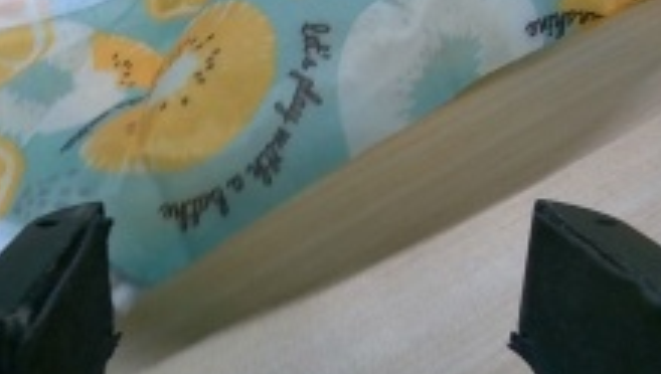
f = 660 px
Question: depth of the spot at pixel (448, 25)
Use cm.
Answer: 13.4 cm

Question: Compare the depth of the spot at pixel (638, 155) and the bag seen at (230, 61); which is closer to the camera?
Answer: The bag seen at (230, 61)

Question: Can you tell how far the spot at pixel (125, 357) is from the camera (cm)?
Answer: 13.7 cm

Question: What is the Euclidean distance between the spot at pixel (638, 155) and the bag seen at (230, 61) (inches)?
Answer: 4.2 in

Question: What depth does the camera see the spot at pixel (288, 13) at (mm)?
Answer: 135 mm

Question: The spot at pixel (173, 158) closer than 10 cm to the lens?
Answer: No

